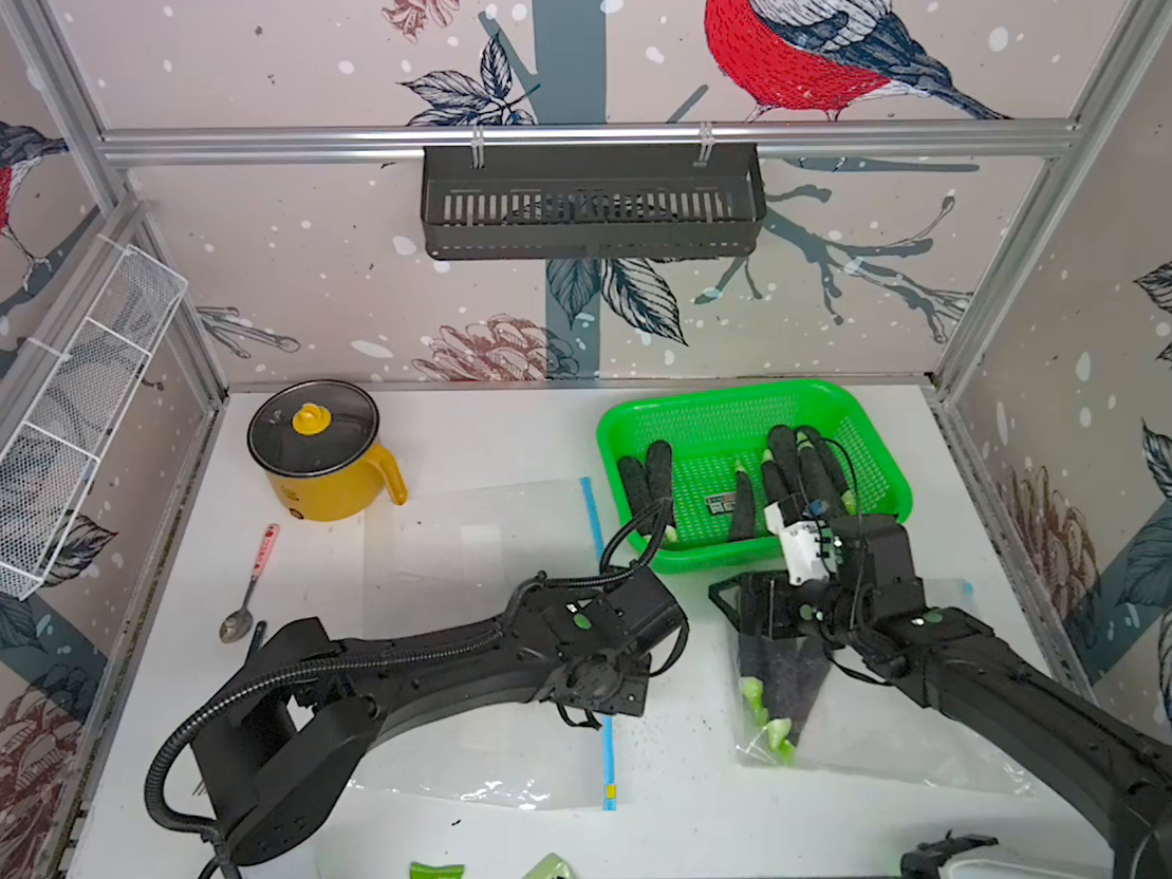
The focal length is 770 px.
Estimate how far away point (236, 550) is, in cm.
104.0
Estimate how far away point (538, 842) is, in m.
0.820
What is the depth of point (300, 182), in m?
1.012
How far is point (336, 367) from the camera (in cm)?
125.1
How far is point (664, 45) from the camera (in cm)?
89.8
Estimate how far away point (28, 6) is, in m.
0.809
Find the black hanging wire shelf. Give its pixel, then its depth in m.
(536, 204), 1.083 m
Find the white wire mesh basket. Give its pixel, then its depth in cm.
(30, 489), 82.8 cm
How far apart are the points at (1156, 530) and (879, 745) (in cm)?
37.2
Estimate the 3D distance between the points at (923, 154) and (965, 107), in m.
0.070
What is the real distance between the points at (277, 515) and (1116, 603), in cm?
106.1
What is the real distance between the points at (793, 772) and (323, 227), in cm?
91.4
